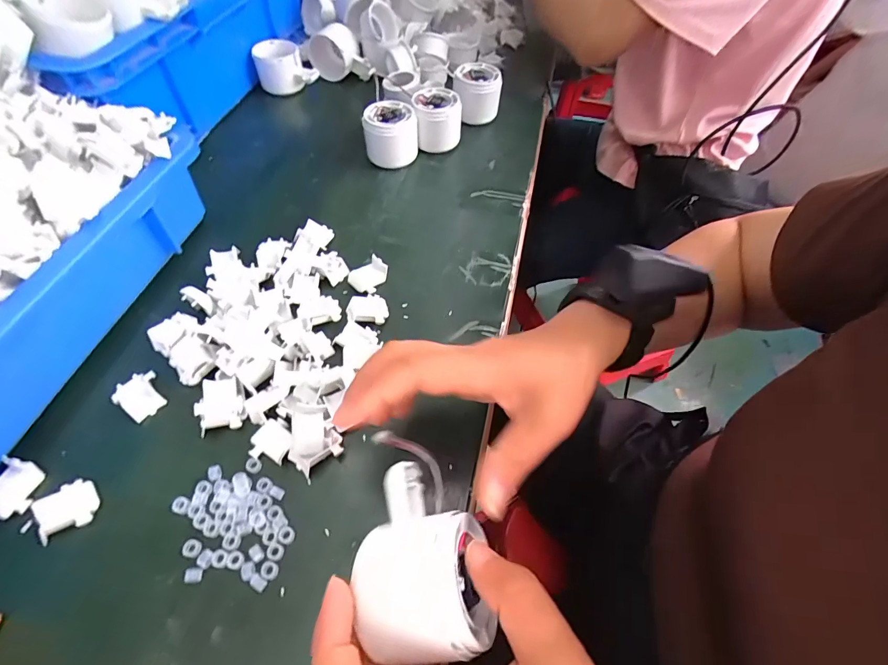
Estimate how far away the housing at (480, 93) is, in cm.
53.1
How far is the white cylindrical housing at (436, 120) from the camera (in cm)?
50.0
